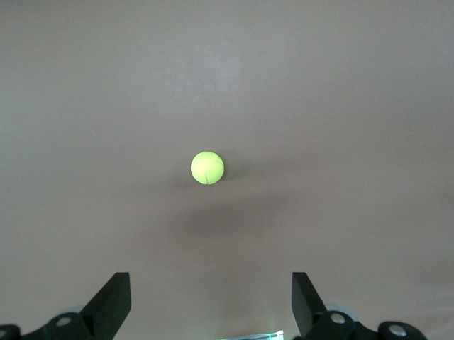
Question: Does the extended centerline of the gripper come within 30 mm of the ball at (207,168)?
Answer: no

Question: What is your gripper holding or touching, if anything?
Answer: Nothing that I can see

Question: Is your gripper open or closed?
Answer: My gripper is open.

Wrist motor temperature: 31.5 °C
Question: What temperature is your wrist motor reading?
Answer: 31.5 °C

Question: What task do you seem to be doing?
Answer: I seem to be approaching a yellow-green ball, perhaps to pick it up.

